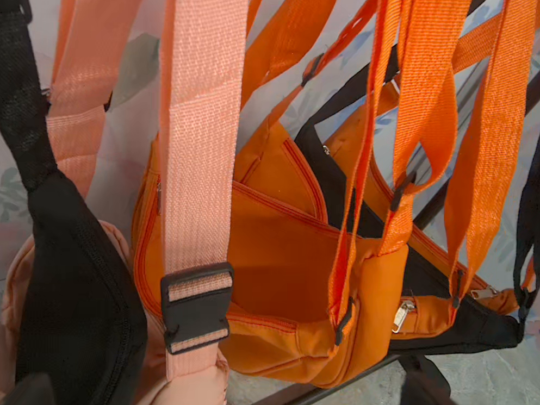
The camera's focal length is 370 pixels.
Prompt: What is the depth gap between the gripper fingertips and the peach strap at (204, 30), along the approach direction only?
Options: 0.04 metres | 0.07 metres
Response: 0.07 metres

Prompt: gripper axis vs the peach strap at (204, 30): inside 0.05 metres?
Options: Yes | No
Response: No

